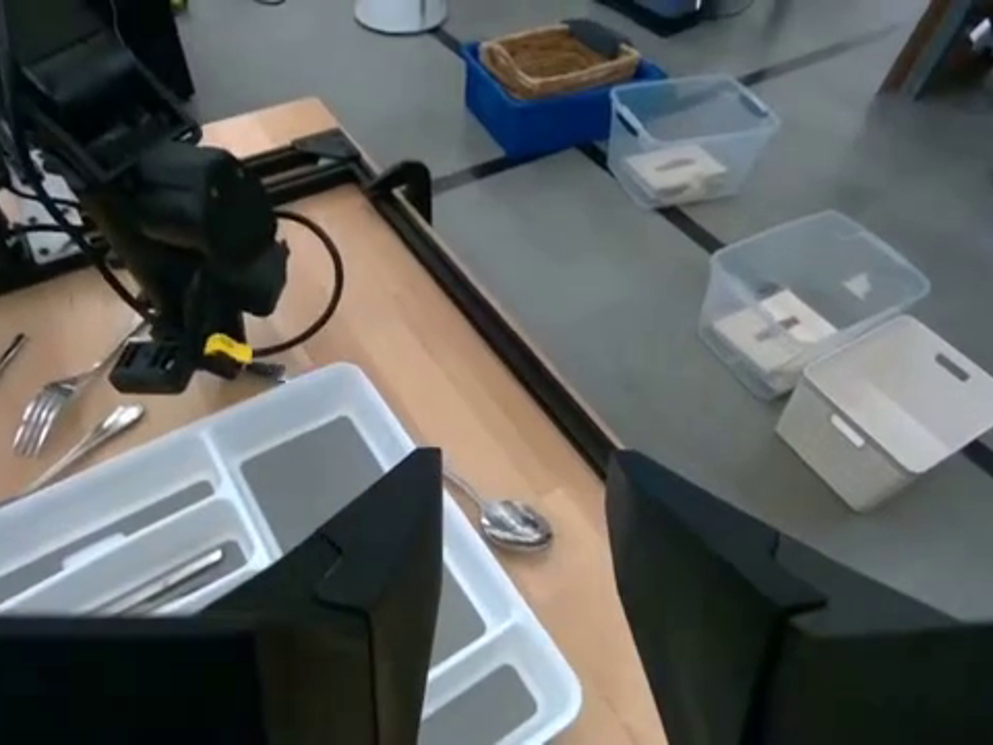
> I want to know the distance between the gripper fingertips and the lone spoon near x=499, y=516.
Roughly 40.2 centimetres.
